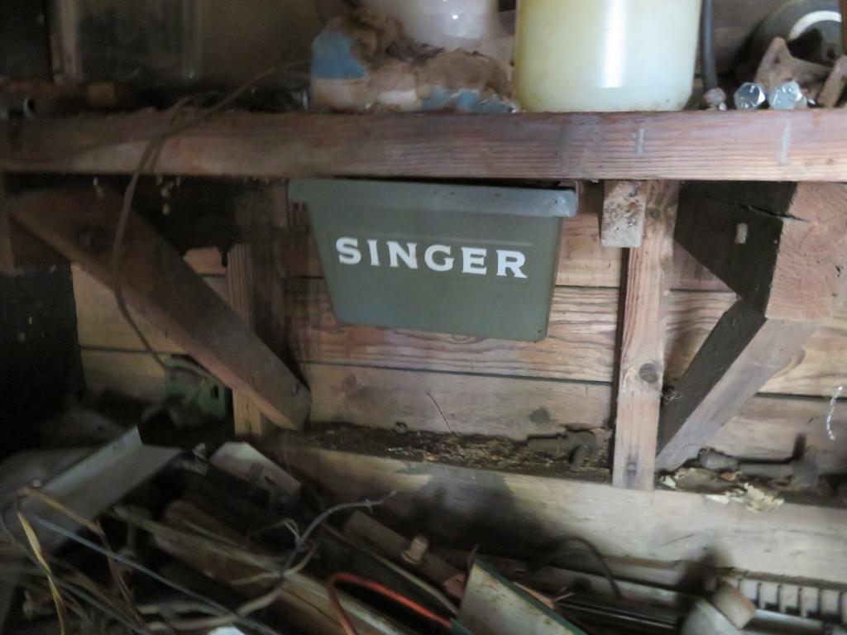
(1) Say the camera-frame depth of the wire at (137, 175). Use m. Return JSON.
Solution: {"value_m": 0.703}
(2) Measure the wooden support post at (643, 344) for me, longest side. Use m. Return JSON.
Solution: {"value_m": 0.311}
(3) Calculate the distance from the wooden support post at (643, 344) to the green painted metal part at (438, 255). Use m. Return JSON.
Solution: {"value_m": 0.283}
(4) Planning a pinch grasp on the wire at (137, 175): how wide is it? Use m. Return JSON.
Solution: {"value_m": 0.004}
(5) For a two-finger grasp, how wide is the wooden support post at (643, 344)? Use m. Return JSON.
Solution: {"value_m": 0.042}
